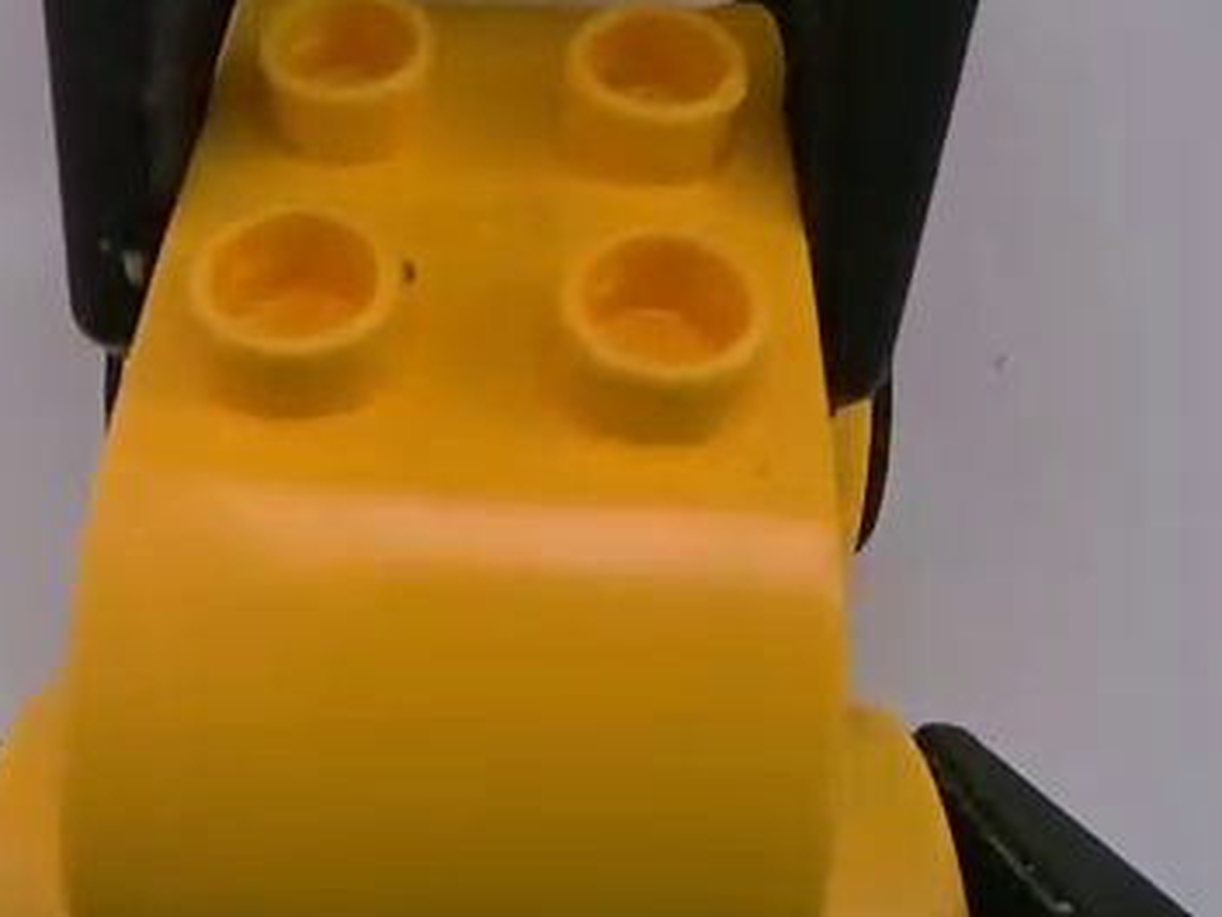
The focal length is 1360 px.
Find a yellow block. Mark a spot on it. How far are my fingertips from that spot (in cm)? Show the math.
Where the fingertips would meet: at (467, 811), depth ≈ 9.5 cm
Yellow block: at (456, 679), depth ≈ 5.9 cm
Ahead = object depth − fingertip depth = 5.9 − 9.5 = -3.6 cm
Right of the fingertips ≈ -0.1 cm
Down from the fingertips ≈ -1.9 cm
Straight-line distance = √(ahead² + right² + down²) = √((-3.6)² + (-0.1)² + (-1.9)²) = 4.1 cm
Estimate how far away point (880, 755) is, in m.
0.08
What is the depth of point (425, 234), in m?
0.07
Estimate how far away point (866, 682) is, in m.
0.12
